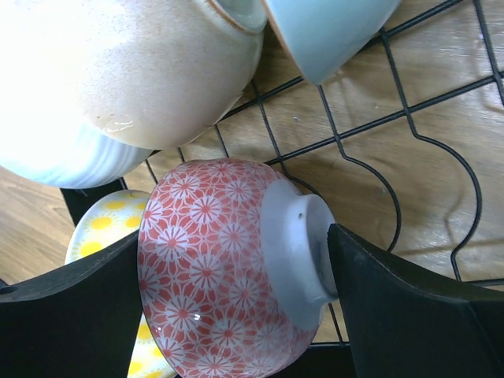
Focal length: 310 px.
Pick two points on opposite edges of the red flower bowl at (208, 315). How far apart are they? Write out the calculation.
Actual size ≈ 7.8 cm
Edge pixels: (138, 268), (331, 268)
Apparent size = 331 - 138 = 193 px
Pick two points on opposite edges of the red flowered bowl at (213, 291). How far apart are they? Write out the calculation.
Actual size ≈ 7.8 cm
Edge pixels: (138, 268), (331, 268)
Apparent size = 331 - 138 = 193 px
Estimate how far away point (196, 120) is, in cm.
14.1
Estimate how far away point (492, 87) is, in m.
0.148
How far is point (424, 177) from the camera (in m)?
0.171
